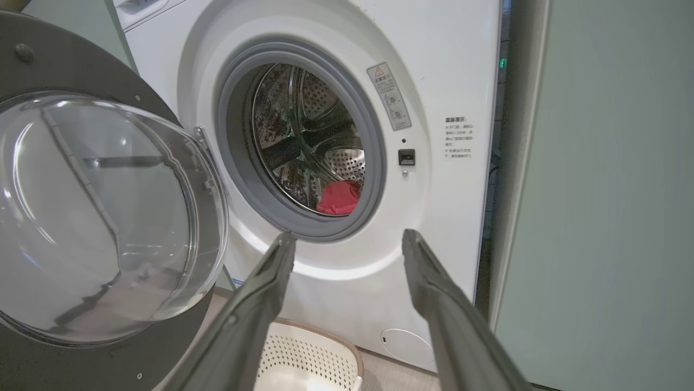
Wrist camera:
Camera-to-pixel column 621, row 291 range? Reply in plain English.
The depth at pixel column 621, row 291 is 30.7 centimetres.
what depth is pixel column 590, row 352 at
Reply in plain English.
Pixel column 590, row 352 lies at roughly 36.3 centimetres from the camera.
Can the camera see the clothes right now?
yes
